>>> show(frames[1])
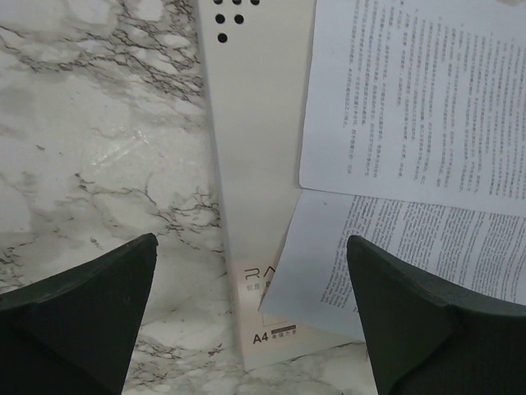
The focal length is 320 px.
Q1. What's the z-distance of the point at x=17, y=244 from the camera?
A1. About 24.6 cm from the camera.

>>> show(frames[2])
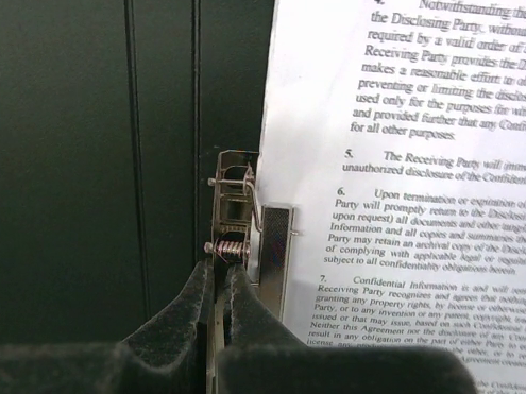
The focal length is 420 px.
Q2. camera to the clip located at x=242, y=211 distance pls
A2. About 13.9 cm from the camera.

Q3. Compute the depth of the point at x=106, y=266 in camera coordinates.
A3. It's about 19.8 cm away.

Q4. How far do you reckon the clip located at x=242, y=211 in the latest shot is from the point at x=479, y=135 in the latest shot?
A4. Estimated: 7.6 cm.

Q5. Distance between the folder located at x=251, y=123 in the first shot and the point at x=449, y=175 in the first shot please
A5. My estimate is 20.1 cm.

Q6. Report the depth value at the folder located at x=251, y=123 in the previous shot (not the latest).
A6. The depth is 25.9 cm.

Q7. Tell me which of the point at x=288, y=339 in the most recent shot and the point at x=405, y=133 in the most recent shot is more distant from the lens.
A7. The point at x=405, y=133 in the most recent shot, by depth.

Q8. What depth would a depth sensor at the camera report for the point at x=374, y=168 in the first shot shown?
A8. It's about 29.0 cm away.

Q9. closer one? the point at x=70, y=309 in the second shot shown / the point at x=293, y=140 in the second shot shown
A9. The point at x=293, y=140 in the second shot shown is closer.

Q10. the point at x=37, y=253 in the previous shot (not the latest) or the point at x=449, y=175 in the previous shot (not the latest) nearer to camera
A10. The point at x=37, y=253 in the previous shot (not the latest), it seems.

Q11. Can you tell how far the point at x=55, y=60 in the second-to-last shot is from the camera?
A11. Close to 24.6 cm.

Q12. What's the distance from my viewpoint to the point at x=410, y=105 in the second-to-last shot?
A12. 29.8 cm from the camera.

